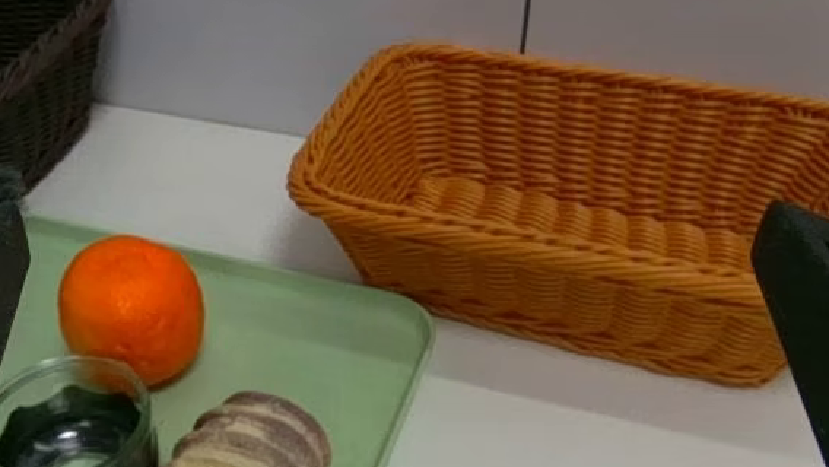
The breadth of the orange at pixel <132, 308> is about 0.07 m.
